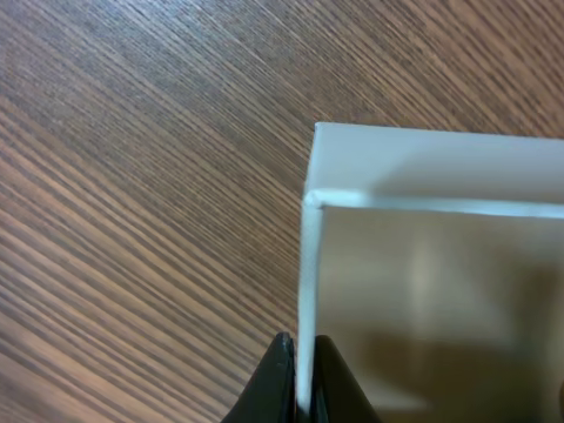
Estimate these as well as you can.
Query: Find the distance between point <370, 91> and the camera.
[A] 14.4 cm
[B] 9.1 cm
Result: A
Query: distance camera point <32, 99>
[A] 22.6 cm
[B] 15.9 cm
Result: B
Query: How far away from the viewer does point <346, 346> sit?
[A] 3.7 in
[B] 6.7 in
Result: B
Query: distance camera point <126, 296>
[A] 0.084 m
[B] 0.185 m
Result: B
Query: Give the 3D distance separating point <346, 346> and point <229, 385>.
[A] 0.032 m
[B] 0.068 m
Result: B
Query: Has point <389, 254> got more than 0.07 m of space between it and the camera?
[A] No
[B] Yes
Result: B
